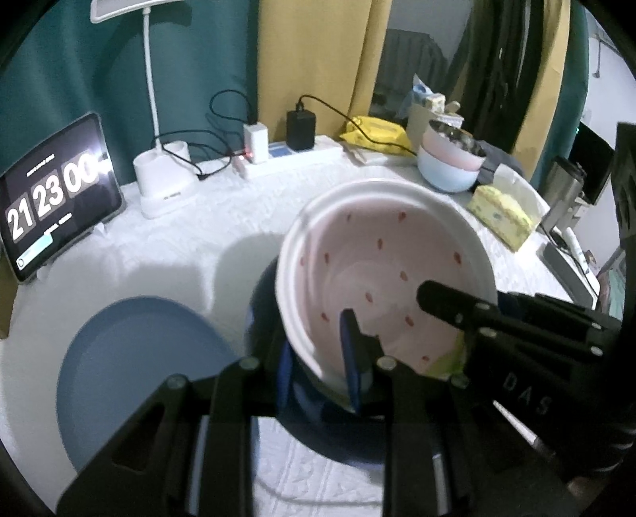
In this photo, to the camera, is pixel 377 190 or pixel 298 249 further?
pixel 377 190

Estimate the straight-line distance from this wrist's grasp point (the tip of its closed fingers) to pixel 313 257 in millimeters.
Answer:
35

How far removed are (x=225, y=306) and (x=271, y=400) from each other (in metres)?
0.165

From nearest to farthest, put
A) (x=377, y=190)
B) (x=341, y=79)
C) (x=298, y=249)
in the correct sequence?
1. (x=298, y=249)
2. (x=377, y=190)
3. (x=341, y=79)

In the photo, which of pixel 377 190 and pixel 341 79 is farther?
pixel 341 79

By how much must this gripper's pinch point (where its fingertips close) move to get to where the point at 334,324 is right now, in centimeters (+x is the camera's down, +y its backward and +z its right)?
(0.6, -1.2, 1.1)

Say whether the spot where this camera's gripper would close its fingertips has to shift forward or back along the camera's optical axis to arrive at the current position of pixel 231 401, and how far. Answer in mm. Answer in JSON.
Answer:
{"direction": "back", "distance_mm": 72}

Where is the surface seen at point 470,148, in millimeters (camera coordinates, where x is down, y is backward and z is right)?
(-190, -336, 273)

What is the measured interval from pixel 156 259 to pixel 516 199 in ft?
1.716

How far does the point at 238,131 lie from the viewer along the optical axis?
38.7 centimetres

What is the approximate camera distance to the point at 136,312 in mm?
164

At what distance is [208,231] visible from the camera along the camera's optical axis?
28.1cm

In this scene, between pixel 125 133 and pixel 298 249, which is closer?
pixel 298 249

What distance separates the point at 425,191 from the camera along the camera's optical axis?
134 mm

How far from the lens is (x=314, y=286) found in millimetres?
137

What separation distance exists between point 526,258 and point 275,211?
39.9 cm

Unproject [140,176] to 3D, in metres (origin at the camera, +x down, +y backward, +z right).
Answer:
(-0.118, -0.278, -0.259)

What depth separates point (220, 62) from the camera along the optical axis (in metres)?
0.276

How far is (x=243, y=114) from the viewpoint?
0.372 metres

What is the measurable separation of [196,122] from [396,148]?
0.359 metres

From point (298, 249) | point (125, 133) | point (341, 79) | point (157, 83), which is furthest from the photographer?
point (341, 79)

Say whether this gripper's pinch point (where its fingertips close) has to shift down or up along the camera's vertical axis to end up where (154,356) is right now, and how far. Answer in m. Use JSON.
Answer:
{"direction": "down", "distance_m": 0.048}

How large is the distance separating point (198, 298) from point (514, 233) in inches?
16.99

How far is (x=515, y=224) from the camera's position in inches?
10.87

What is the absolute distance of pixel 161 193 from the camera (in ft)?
1.004

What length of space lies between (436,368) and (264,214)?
10.38 inches

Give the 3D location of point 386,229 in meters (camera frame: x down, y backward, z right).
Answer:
(-0.017, -0.153, 0.046)
